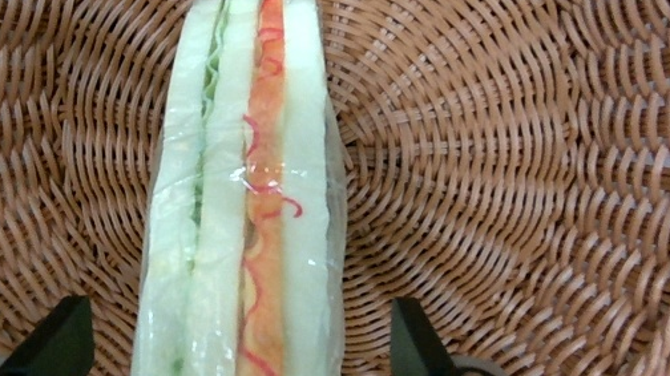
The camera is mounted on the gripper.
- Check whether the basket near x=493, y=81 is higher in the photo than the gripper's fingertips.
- yes
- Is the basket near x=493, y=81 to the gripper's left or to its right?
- right
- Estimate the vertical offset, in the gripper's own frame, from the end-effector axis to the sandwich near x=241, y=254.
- up by 2.8 centimetres
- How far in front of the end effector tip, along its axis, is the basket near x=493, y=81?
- 4.7 centimetres
